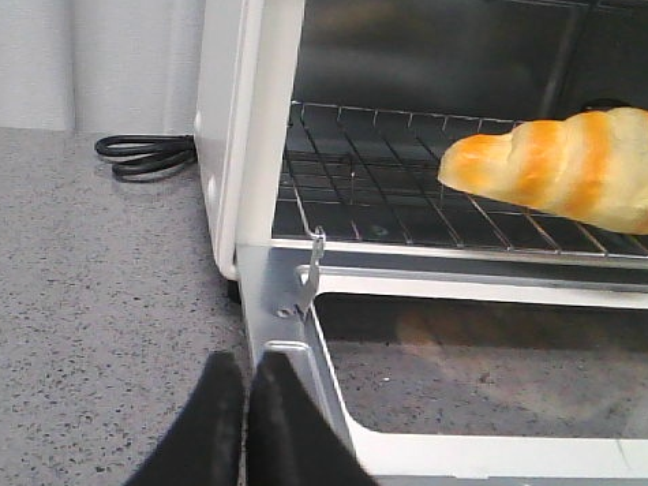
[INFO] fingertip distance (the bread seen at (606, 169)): 0.257 meters
